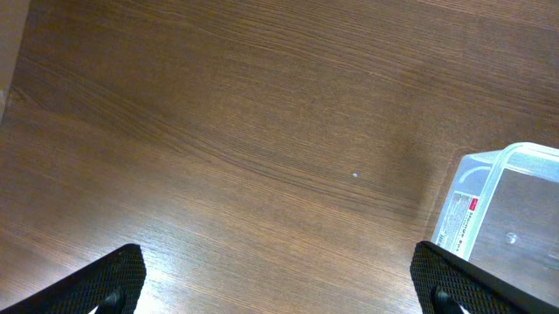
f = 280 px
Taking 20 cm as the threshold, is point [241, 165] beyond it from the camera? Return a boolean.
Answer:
true
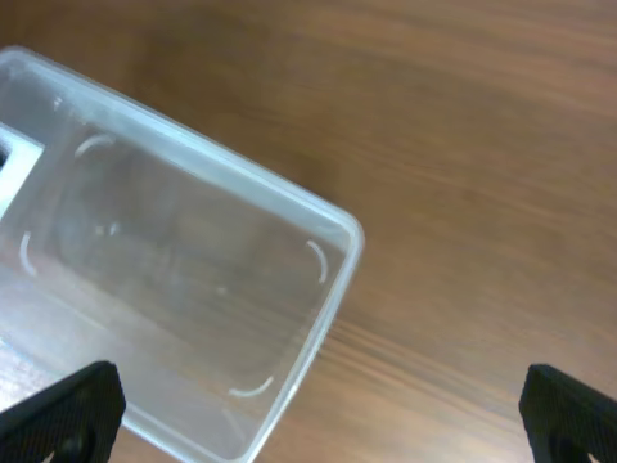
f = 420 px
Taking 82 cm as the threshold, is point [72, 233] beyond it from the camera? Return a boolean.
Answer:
false
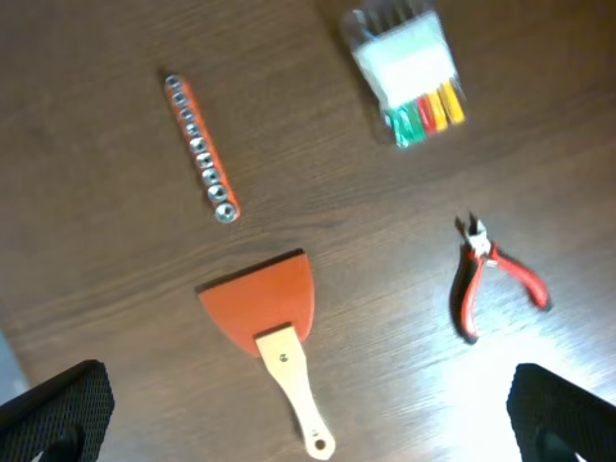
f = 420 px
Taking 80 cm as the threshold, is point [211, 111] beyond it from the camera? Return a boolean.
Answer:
false
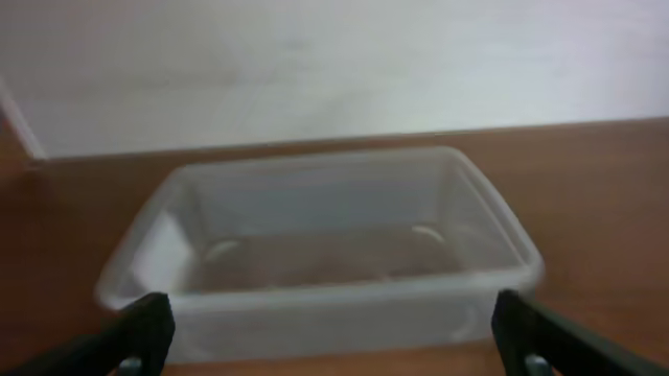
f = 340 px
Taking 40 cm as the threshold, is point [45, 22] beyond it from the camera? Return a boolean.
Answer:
true
